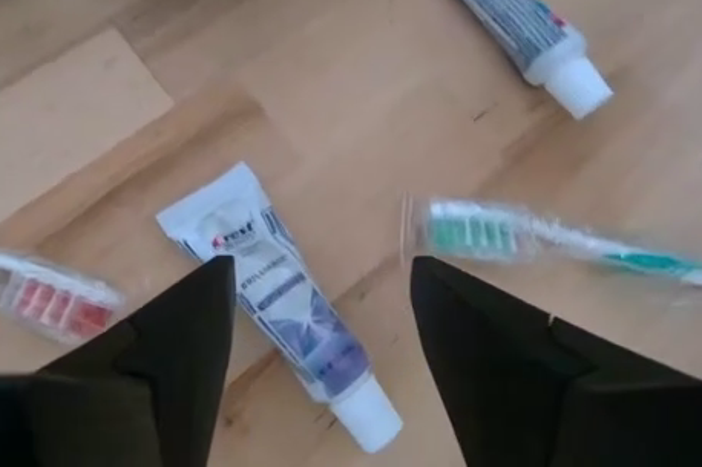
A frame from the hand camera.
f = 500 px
- If horizontal pixel positions are counted from the image's right edge, is the green toothbrush at (x=584, y=247)'s value larger or smaller than the gripper's?
= smaller
- With x increasing rightward in the image, would sorting the list [the white toothpaste tube at (x=281, y=303), the green toothbrush at (x=584, y=247)] by descending x leave it unchanged?
= no
